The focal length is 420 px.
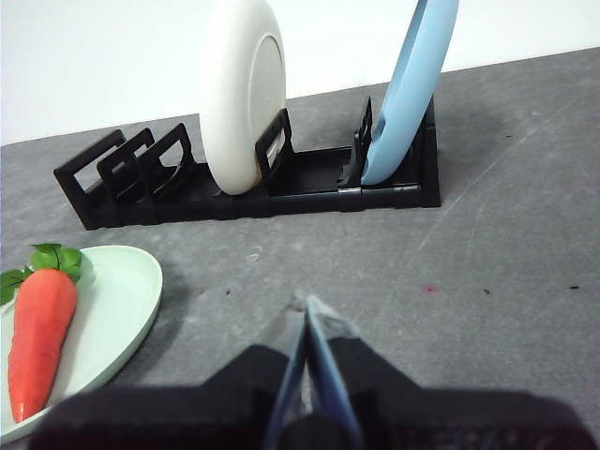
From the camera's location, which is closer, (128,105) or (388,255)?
(388,255)

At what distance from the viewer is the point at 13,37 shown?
0.804m

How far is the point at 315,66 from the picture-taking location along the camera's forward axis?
741mm

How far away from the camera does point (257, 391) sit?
61 millimetres

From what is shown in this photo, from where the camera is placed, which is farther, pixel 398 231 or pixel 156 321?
pixel 398 231

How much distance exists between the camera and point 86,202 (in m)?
0.481

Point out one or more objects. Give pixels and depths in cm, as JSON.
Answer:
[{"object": "carrot", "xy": [40, 337], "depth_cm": 30.2}, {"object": "plate", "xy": [121, 301], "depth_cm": 36.1}]

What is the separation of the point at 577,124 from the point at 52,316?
530 millimetres

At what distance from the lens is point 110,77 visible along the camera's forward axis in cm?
82.0

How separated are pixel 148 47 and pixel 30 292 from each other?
0.586 metres

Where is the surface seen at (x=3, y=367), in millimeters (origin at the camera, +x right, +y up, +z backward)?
(-235, -111, -326)

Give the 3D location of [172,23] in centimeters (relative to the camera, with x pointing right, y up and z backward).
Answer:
(-23.6, 35.0, -74.5)

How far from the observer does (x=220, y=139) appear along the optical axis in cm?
36.2

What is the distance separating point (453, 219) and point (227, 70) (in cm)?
22.5

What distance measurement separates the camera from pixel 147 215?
1.545 ft

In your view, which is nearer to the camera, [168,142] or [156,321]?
[156,321]

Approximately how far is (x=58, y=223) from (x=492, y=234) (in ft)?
1.644

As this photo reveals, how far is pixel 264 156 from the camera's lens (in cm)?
41.9
